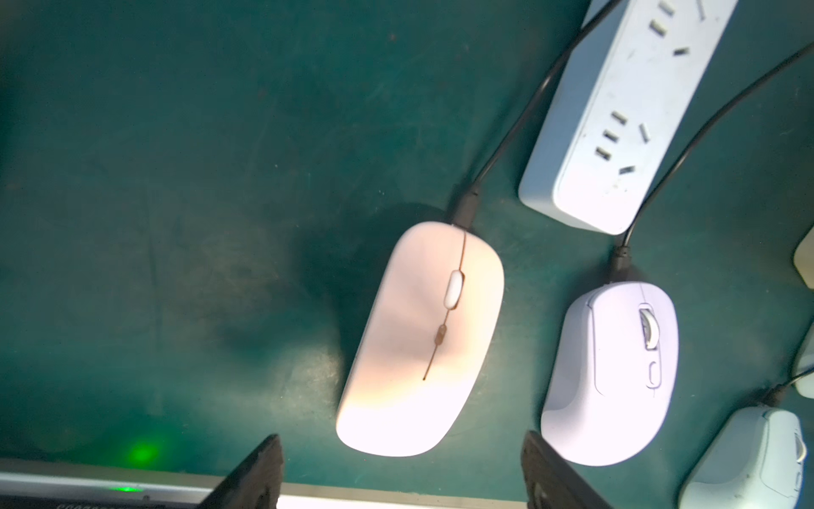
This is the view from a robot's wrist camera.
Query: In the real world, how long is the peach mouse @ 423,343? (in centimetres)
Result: 10.5 cm.
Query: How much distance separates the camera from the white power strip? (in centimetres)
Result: 10.6 cm.
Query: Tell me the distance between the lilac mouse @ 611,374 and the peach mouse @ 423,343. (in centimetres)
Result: 9.8 cm.
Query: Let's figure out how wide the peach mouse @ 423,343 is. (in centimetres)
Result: 5.5 cm.
